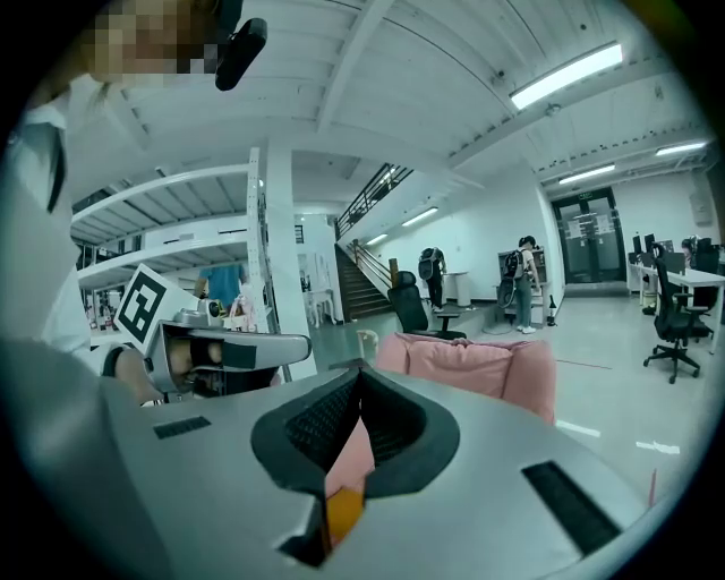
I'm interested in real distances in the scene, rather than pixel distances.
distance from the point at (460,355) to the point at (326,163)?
approximately 13.8 ft
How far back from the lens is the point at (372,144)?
approximately 5.5 ft
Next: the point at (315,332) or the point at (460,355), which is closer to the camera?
the point at (460,355)
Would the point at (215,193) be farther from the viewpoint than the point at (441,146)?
nope
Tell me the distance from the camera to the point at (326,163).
approximately 10.7 ft
